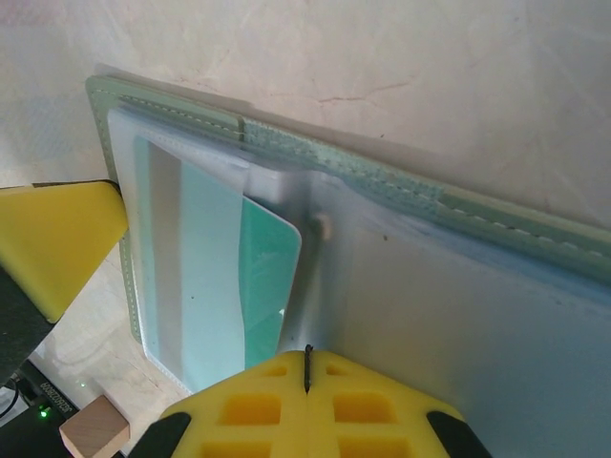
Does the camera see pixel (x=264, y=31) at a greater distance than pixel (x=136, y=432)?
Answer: nope
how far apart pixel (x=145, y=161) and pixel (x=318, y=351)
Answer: 67 mm
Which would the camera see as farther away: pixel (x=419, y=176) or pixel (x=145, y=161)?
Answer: pixel (x=145, y=161)
